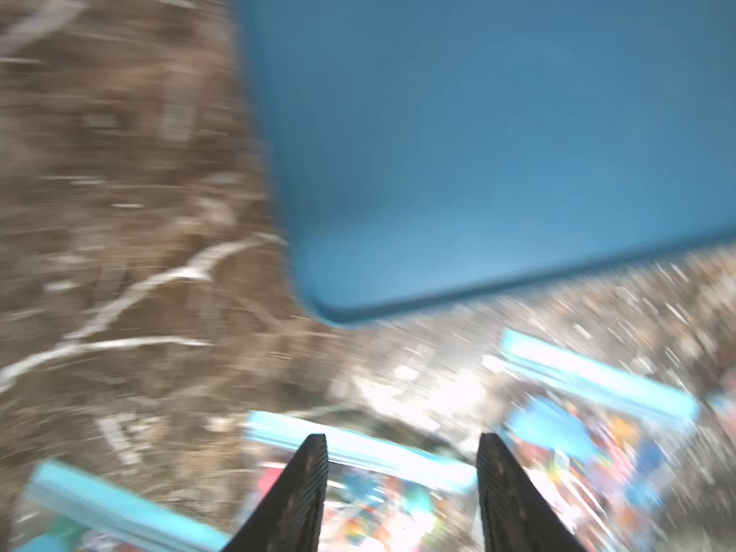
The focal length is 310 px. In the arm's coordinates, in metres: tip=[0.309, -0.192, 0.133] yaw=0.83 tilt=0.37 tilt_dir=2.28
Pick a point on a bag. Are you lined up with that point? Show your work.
Bag: pixel (594, 426)
Going straight down, the gripper lands at: (393, 335)
Offset right in the picture ≈ 0.149 m
Offset up in the picture ≈ -0.068 m
Picture right, in the arm's axes = (cos(yaw), sin(yaw)) = (cos(0.83), sin(0.83)) = (0.675, 0.738)
Picture up, in the arm's axes = (-sin(yaw), cos(yaw)) = (-0.738, 0.675)
Move = offset right × picture right + offset up × picture up = 0.149 × (0.675, 0.738) + (-0.068) × (-0.738, 0.675) = (0.151, 0.064) m
Target = tip + move = (0.309, -0.192) + (0.151, 0.064) = (0.460, -0.128) m
Distance to move = √(0.151² + 0.064²) = 0.164 m
Lined up (within 0.02 m)? 0.164 ≥ 0.02, so no
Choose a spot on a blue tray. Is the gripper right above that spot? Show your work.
Blue tray: pixel (499, 144)
Going straight down, the gripper lands at: (393, 335)
Offset right in the picture ≈ 0.067 m
Offset up in the picture ≈ 0.117 m
Picture right, in the arm's axes = (cos(yaw), sin(yaw)) = (cos(0.83), sin(0.83)) = (0.675, 0.738)
Picture up, in the arm's axes = (-sin(yaw), cos(yaw)) = (-0.738, 0.675)
Move = offset right × picture right + offset up × picture up = 0.067 × (0.675, 0.738) + 0.117 × (-0.738, 0.675) = (-0.041, 0.128) m
Target = tip + move = (0.309, -0.192) + (-0.041, 0.128) = (0.268, -0.064) m
Distance to move = √((-0.041)² + 0.128²) = 0.134 m
Lined up (within 0.02 m)? 0.134 ≥ 0.02, so no
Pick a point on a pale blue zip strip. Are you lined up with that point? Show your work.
Pale blue zip strip: pixel (444, 474)
Going straight down, the gripper lands at: (393, 335)
Offset right in the picture ≈ 0.038 m
Offset up in the picture ≈ -0.101 m
Picture right, in the arm's axes = (cos(yaw), sin(yaw)) = (cos(0.83), sin(0.83)) = (0.675, 0.738)
Picture up, in the arm's axes = (-sin(yaw), cos(yaw)) = (-0.738, 0.675)
Move = offset right × picture right + offset up × picture up = 0.038 × (0.675, 0.738) + (-0.101) × (-0.738, 0.675) = (0.100, -0.040) m
Target = tip + move = (0.309, -0.192) + (0.100, -0.040) = (0.409, -0.232) m
Distance to move = √(0.100² + (-0.040)²) = 0.108 m
Lined up (within 0.02 m)? 0.108 ≥ 0.02, so no
